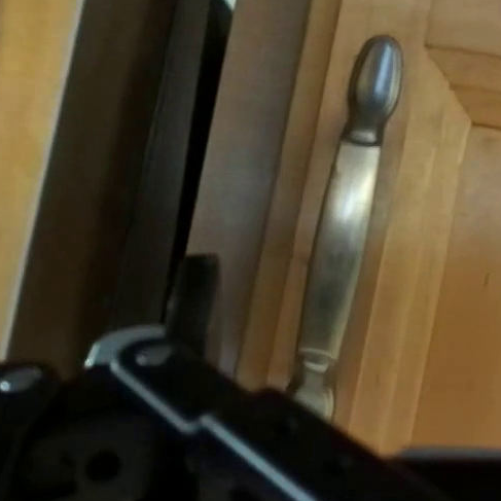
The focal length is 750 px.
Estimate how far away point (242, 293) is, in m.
0.246
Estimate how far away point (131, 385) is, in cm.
10.9
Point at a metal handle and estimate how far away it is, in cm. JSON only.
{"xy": [380, 65], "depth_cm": 22.1}
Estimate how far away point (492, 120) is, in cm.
22.8
